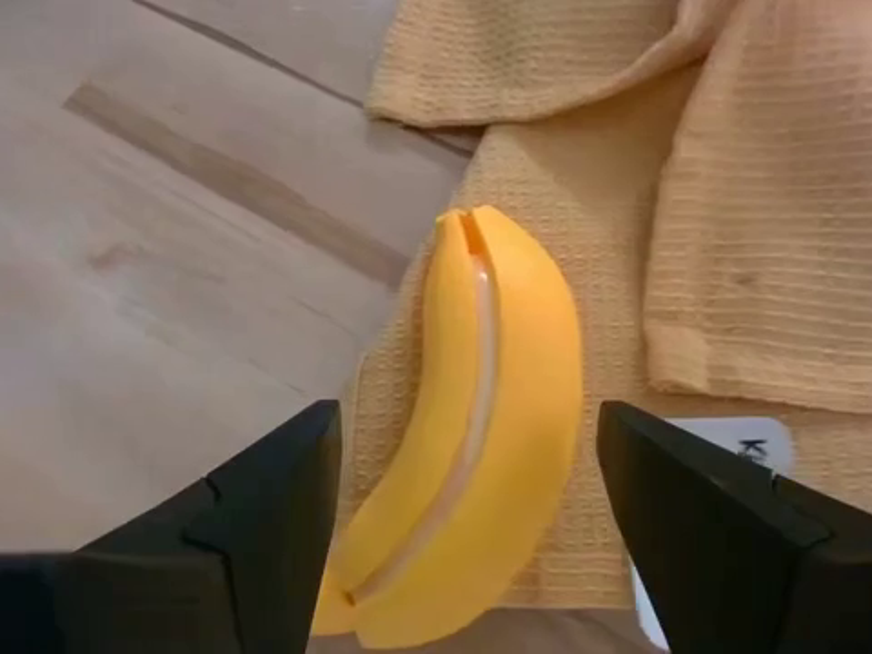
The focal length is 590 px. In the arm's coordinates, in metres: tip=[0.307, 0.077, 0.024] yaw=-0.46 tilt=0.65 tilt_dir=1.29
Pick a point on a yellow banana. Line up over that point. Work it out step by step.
Yellow banana: pixel (467, 427)
Going straight down, the gripper lands at: (487, 431)
Offset right in the picture ≈ -0.004 m
Offset up in the picture ≈ 0.000 m
Picture right, in the arm's axes = (cos(yaw), sin(yaw)) = (cos(-0.46), sin(-0.46)) = (0.896, -0.444)
Picture up, in the arm's axes = (-sin(yaw), cos(yaw)) = (0.444, 0.896)
Move = offset right × picture right + offset up × picture up = -0.004 × (0.896, -0.444) + 0.000 × (0.444, 0.896) = (-0.004, 0.002) m
Goal = tip + move = (0.307, 0.077) + (-0.004, 0.002) = (0.303, 0.079) m
Distance to move = √((-0.004)² + 0.002²) = 0.004 m
Already lined up (within 0.02 m)? 0.004 < 0.02, so yes
